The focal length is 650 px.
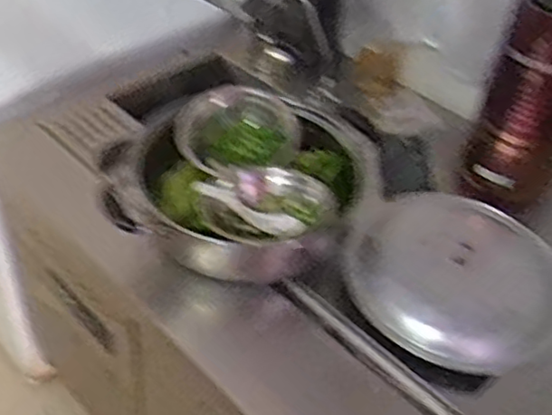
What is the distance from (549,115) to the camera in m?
0.99

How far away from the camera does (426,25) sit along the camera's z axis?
3.844ft

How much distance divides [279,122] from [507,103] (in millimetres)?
338

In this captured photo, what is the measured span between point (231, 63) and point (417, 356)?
0.70 meters

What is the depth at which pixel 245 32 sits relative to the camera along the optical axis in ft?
4.63

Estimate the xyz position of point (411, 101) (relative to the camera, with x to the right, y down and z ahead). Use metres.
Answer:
(0.259, -0.202, 1.258)

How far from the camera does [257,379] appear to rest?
854mm

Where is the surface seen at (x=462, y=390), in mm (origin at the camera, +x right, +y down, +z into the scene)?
(224, 219, 800)

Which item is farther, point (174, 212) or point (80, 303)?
point (80, 303)

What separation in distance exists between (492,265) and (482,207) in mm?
120

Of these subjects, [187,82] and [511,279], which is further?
[187,82]

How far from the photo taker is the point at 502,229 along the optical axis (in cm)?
97.3

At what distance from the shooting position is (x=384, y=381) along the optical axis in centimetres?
81.9

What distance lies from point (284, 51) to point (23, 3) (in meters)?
0.54

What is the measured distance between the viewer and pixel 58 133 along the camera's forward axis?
1.08 metres

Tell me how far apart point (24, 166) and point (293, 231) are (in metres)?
0.48

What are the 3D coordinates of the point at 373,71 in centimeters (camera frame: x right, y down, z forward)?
(18.3, -25.7, 123.1)

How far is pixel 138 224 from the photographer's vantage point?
2.576ft

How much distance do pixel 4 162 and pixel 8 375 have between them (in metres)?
0.80

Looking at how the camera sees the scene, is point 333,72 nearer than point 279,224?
No

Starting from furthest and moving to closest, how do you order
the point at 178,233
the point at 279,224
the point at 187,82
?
the point at 187,82 → the point at 279,224 → the point at 178,233

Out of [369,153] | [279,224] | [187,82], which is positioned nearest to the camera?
[279,224]

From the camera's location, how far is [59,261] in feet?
3.58
